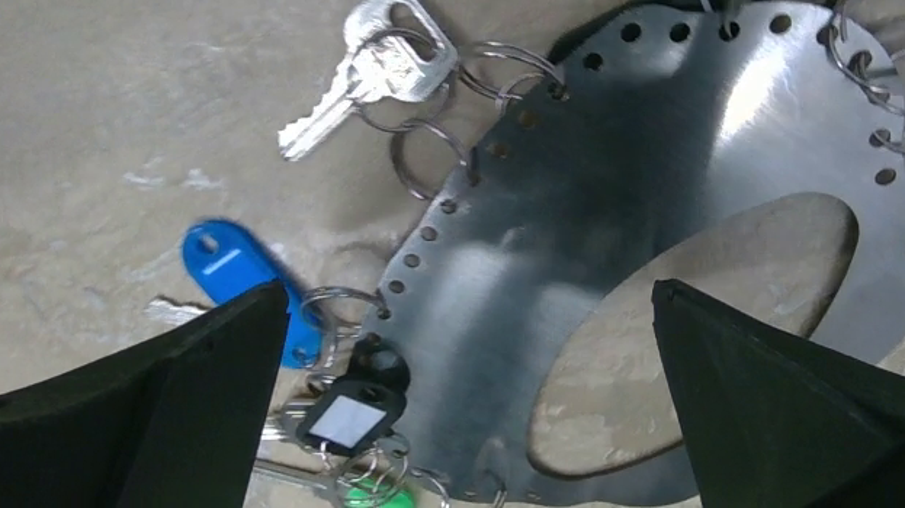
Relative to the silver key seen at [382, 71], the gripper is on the right.
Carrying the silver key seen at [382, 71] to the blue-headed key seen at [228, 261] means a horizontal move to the left in the frame.
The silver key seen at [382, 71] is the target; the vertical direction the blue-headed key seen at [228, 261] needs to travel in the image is up.
